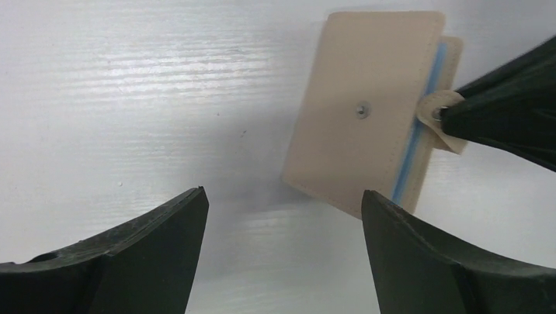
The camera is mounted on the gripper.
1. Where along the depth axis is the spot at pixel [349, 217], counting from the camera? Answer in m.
0.23 meters
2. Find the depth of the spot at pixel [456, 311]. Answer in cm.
6 centimeters
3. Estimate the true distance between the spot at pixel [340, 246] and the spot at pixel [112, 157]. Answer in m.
0.16 meters
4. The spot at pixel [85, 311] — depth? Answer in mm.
67 millimeters
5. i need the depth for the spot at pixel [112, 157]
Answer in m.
0.20 meters
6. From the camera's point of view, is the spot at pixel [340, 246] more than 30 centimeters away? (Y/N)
N
